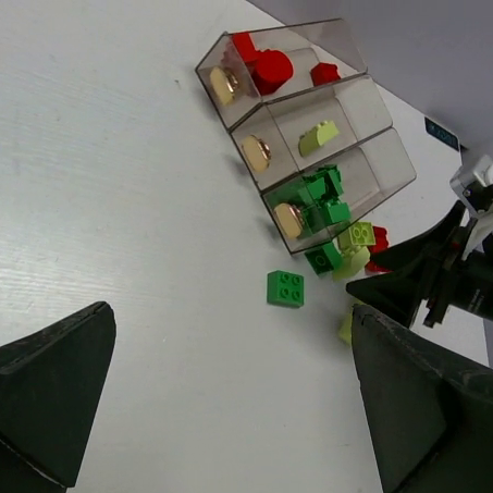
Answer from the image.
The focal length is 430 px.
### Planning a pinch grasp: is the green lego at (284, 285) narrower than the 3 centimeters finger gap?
No

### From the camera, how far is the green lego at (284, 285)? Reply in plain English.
That's 45.9 centimeters.

